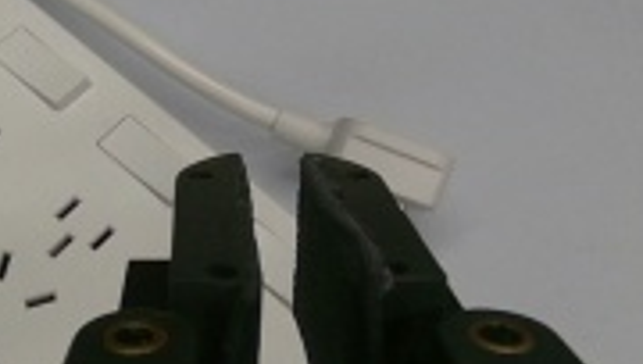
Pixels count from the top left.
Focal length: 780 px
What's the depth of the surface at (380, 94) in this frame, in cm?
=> 27.8 cm
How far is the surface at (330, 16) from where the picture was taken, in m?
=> 0.288 m
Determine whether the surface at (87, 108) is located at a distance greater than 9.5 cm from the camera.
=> Yes
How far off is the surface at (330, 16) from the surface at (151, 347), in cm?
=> 23.0 cm
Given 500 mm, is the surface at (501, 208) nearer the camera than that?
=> Yes
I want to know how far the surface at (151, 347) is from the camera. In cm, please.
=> 7.1 cm
